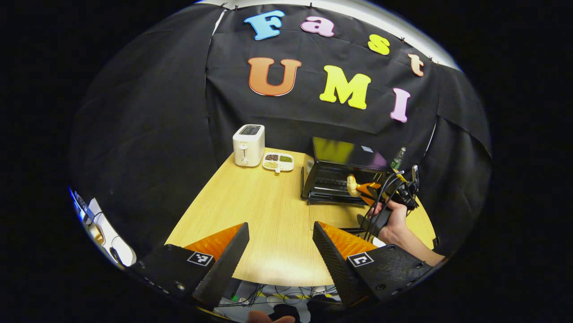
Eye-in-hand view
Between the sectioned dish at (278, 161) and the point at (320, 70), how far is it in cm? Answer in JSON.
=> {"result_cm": 65.4}
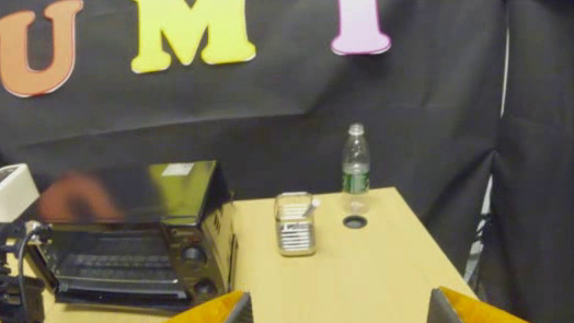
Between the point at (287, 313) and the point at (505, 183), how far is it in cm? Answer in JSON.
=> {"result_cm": 88.9}
